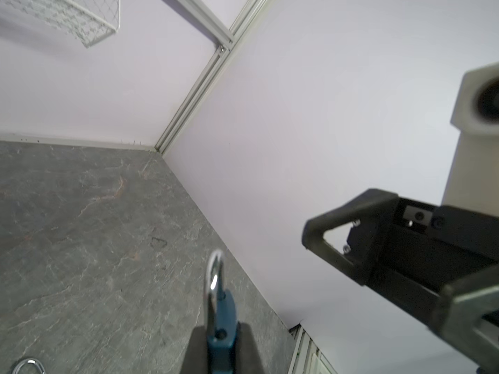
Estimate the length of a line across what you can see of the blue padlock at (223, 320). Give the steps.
Real size ~ 1.1 cm
Opposite edges: (206, 321), (237, 320)
Apparent size = sqrt((237 - 206)**2 + (321 - 320)**2) = 31 px
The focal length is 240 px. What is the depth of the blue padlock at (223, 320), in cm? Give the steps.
Distance = focal length * real size / apparent size = 240 * 1.1 / 31 = 8.5 cm
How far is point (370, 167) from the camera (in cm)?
58.4
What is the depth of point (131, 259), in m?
0.472
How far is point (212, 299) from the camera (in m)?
0.090
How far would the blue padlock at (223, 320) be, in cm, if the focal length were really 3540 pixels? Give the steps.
Distance = focal length * real size / apparent size = 3540 * 1.1 / 31 = 125.6 cm
